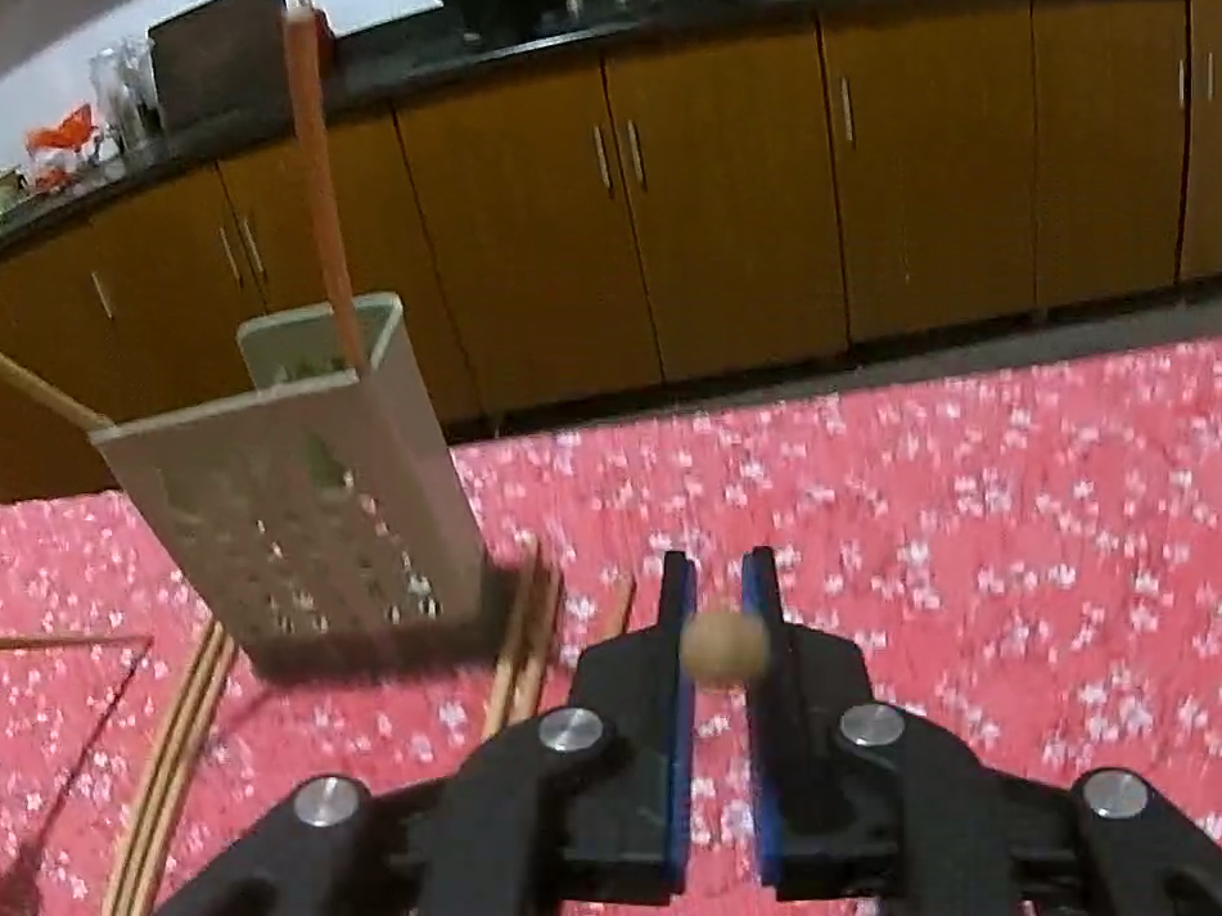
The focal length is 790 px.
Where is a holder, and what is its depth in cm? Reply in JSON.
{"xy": [296, 481], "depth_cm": 25.0}
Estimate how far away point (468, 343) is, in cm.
148.3
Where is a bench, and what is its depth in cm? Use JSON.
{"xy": [1169, 572], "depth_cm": 29.0}
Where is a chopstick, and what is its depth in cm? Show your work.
Location: (721, 645)
Edges: (680, 649), (770, 649)
Apparent size = 770 - 680 = 90 px
Real size ≈ 1.1 cm
Distance = focal length × real size / apparent size = 790 × 1.1 / 90 = 9.7 cm
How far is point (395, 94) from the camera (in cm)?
122.7
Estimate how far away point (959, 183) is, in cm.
142.5
